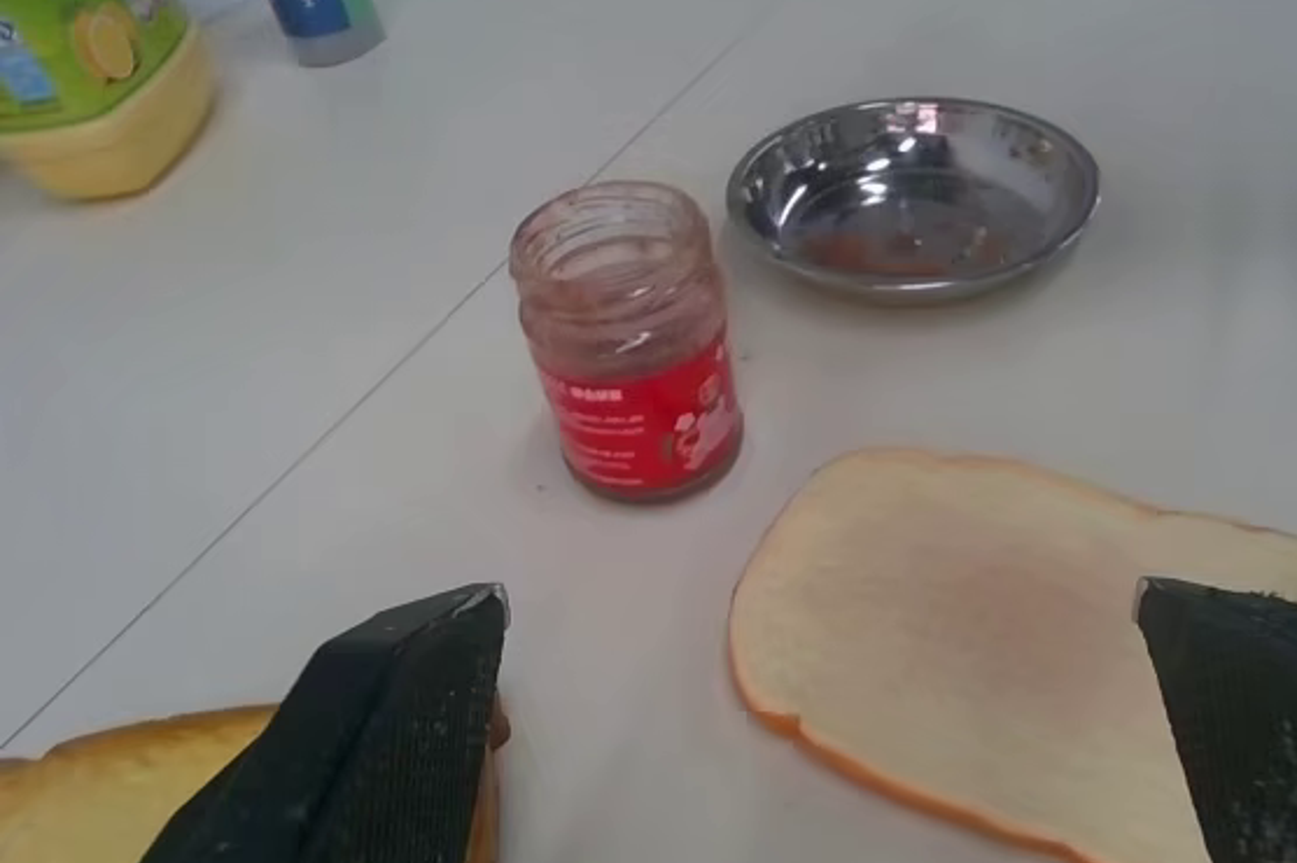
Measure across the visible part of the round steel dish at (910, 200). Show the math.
Actual span ≈ 13.7 cm
Edges: (728, 200), (1097, 200)
Apparent span = 1097 − 728 = 369 px
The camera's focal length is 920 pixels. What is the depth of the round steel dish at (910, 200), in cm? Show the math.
Distance = focal length × actual span / apparent span = 920 × 13.7 / 369 = 34.2 cm
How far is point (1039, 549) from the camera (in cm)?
24.1
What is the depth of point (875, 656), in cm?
22.4
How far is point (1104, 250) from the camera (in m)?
0.346
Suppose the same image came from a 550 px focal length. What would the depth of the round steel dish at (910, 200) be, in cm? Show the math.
Distance = focal length × actual span / apparent span = 550 × 13.7 / 369 = 20.4 cm
